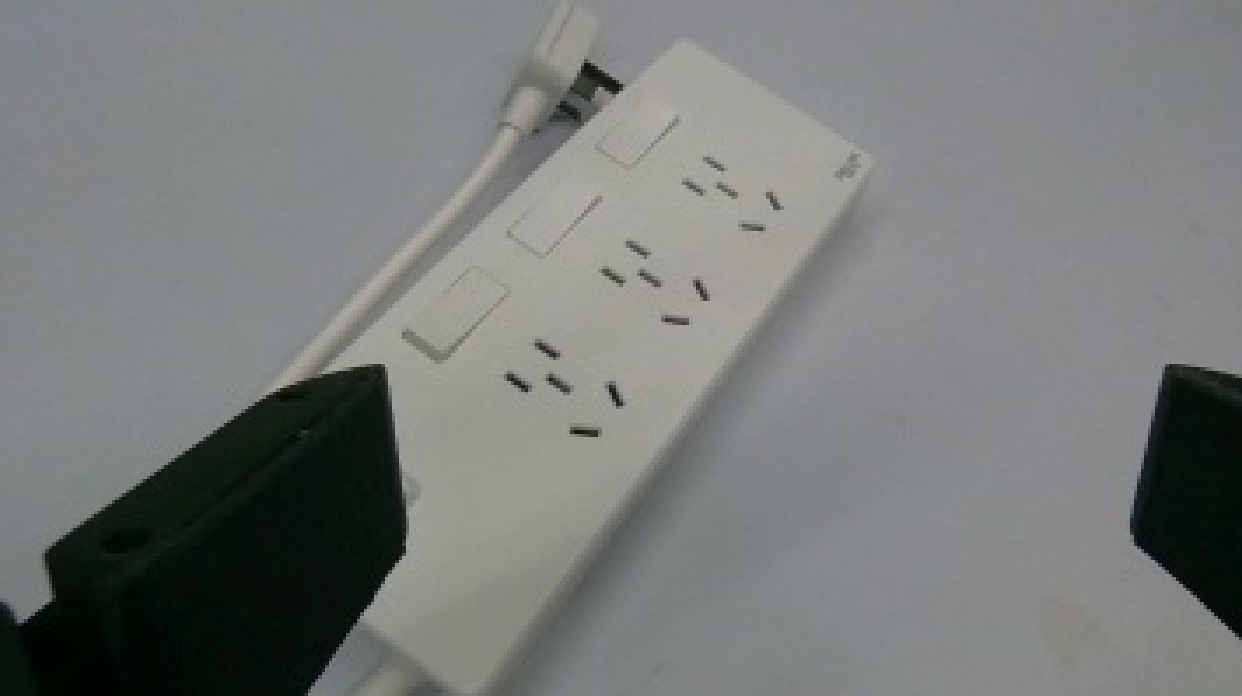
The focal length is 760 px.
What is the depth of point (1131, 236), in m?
0.31
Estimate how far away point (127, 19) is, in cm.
26.1
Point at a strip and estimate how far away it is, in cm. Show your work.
Pixel: (624, 323)
Edge pixels: (376, 320), (628, 502)
Apparent span = √((628 - 376)² + (502 - 320)²) = 311 px
True span ≈ 8.5 cm
Distance from the camera = focal length × true span / apparent span = 760 × 8.5 / 311 = 20.8 cm
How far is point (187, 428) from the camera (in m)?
0.21
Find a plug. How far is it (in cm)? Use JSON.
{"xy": [554, 61], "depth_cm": 24.4}
